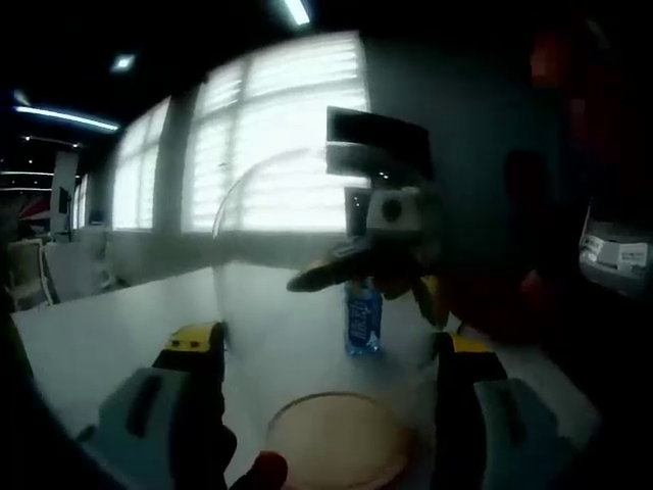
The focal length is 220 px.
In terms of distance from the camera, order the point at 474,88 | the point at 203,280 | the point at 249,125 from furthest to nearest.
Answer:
the point at 249,125
the point at 474,88
the point at 203,280

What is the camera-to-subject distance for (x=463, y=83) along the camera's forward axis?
3.500 ft

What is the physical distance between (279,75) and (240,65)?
0.59m

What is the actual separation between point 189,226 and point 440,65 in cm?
254.1

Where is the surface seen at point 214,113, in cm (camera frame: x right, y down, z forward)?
(-111.5, -117.6, 160.6)

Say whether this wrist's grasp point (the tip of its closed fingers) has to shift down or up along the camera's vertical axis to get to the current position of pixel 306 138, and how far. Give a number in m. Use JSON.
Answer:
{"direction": "up", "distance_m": 0.758}

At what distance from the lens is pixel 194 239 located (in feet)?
5.46

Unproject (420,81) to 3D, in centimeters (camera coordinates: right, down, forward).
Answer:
(66.2, -114.0, 117.9)

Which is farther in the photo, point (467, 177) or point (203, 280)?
point (467, 177)

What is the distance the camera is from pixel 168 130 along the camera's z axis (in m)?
1.77

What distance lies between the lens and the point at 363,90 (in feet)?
4.34

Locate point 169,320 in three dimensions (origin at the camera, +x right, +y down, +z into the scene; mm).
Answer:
(-409, 213, 403)

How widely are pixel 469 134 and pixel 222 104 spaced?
2.09 m

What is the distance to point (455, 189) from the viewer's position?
1124mm

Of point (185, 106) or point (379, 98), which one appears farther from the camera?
point (185, 106)

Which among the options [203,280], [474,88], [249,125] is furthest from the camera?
[249,125]

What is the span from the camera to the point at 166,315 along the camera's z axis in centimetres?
42.2

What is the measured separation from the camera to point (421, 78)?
1173 millimetres

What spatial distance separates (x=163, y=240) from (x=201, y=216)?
0.67m

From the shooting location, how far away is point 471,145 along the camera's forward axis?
1084mm

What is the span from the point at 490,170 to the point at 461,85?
0.70 m

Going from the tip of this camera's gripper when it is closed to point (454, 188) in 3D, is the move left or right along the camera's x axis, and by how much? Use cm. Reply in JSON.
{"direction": "right", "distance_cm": 74.9}

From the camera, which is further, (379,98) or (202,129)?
(202,129)

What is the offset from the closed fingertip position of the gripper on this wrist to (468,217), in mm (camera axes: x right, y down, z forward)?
(828, -160, 973)

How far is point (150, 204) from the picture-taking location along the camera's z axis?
181.9 centimetres

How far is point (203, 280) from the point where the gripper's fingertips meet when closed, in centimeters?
89.0

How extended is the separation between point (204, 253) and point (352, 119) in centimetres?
157.0
